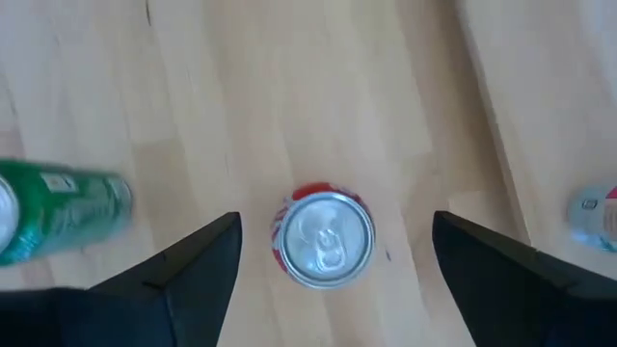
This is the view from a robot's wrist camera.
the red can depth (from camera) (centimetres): 17.4
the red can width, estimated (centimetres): 5.6
